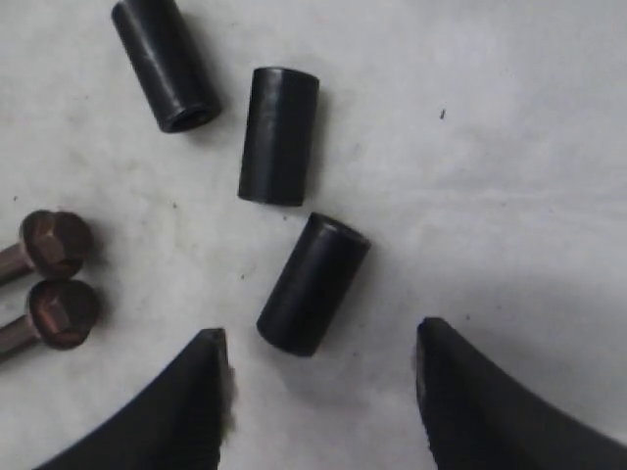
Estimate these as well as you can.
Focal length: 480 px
From the viewpoint of this photo, the spot at pixel column 535, row 68 is 122 mm away.
From the look of it, the spot at pixel column 81, row 112 is 134 mm from the camera.
As the crow flies, the spot at pixel column 556, row 219 to the spot at pixel column 81, row 112 is 130 mm.
From the spot at pixel column 576, row 35 to the spot at pixel column 317, row 363 it is 107 mm.
The scene depth at the spot at pixel column 317, row 363 is 131 mm.
The spot at pixel column 556, row 219 lies at roughly 124 mm from the camera.
The spot at pixel column 101, row 48 has a depth from the camera of 132 mm.
The camera sees the spot at pixel column 576, row 35 at a depth of 121 mm.
